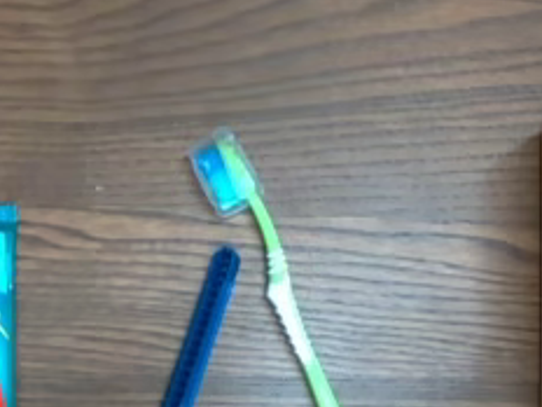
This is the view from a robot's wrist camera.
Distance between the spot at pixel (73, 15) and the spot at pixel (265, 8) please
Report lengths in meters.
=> 0.090 m.
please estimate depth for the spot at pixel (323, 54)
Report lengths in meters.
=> 0.373 m.
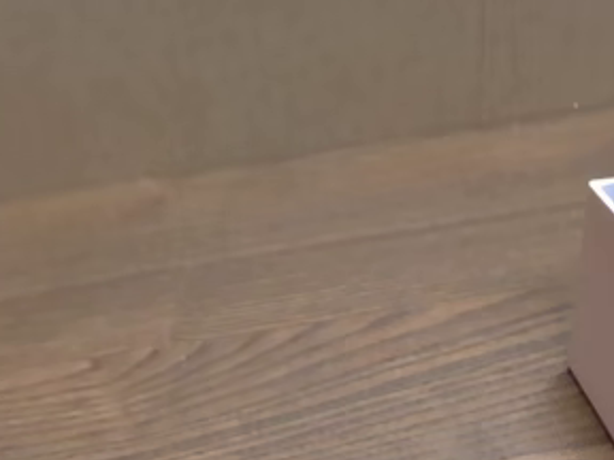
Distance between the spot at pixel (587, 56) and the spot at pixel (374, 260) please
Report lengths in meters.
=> 0.305 m.
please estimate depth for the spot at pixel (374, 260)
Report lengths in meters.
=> 0.454 m.
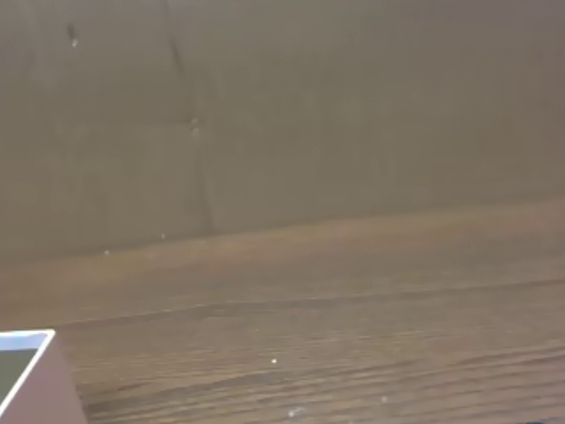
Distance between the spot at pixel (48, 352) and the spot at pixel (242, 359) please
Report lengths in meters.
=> 0.169 m.
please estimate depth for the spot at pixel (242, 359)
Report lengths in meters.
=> 0.423 m.
